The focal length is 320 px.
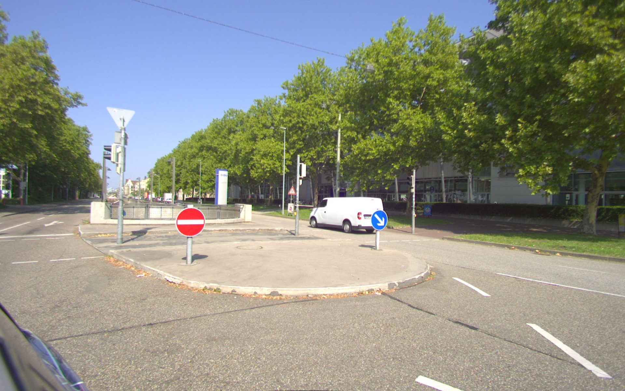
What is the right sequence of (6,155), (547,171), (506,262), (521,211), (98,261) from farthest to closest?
(6,155), (521,211), (547,171), (506,262), (98,261)

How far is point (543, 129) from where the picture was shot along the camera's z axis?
50.3ft

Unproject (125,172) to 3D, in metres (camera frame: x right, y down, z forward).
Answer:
(-6.20, -0.72, 11.02)

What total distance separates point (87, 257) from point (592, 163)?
21.3 metres

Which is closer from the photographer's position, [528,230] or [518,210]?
[528,230]

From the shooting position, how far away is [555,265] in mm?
9297

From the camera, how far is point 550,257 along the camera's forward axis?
36.2ft

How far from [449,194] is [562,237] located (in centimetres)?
3162

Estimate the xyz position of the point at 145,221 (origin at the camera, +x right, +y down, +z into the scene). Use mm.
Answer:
(-7867, 1269, 15815)

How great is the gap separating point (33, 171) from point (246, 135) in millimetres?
40569

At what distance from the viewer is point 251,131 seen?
160 ft

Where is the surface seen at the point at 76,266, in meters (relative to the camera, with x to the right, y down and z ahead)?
(-5.35, 1.62, 7.51)

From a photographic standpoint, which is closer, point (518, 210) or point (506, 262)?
point (506, 262)

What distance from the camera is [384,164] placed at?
3058cm

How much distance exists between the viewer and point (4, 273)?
675cm

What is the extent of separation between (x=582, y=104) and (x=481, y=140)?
14.4ft

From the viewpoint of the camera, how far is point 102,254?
29.6ft

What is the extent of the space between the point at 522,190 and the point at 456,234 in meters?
24.8

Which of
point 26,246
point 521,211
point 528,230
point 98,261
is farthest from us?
point 521,211

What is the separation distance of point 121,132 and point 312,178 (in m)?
35.0

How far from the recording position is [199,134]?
72.9 meters

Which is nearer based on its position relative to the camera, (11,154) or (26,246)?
(26,246)

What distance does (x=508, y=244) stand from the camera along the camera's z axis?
13511 millimetres
